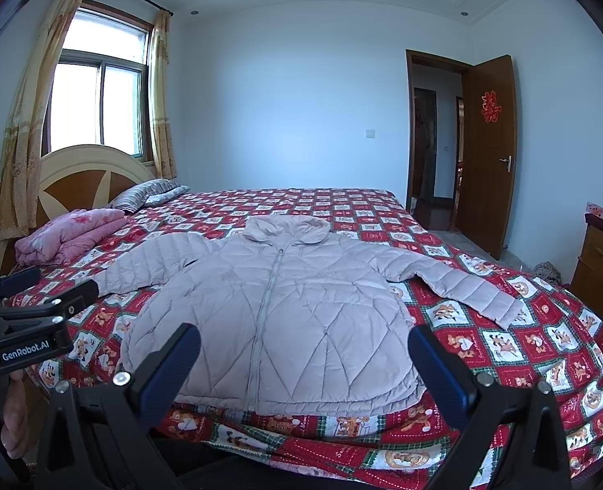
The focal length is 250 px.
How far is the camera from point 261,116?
90.21 inches

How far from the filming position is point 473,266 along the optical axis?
55.2cm

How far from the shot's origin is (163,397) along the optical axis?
70mm

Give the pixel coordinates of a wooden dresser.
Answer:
(602, 269)

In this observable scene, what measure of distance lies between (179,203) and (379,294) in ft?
4.735

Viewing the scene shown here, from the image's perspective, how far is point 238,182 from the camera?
255.0cm

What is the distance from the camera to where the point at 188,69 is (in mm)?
2075

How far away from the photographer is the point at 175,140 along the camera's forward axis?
2.289 metres

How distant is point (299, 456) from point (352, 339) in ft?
0.609

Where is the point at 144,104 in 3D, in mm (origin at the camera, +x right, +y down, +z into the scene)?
(-1443, -1321, 1703)

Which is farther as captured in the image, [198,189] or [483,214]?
[198,189]

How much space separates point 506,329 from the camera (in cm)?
31.7

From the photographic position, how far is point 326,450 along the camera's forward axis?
19.2cm

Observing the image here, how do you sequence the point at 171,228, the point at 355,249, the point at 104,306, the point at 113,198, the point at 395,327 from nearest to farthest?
the point at 395,327
the point at 104,306
the point at 355,249
the point at 171,228
the point at 113,198

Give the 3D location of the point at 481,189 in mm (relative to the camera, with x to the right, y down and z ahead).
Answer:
(1862, -599, 2054)

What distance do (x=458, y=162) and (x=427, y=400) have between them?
4539 mm

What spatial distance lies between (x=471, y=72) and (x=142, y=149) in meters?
3.451

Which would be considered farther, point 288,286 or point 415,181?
point 415,181
